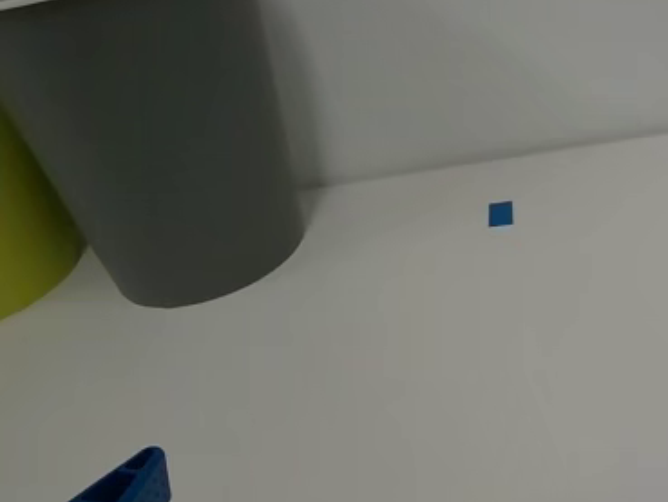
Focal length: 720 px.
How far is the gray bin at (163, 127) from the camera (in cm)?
48.8
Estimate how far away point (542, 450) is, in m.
0.346
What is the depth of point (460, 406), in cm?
38.3
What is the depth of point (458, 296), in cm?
47.3
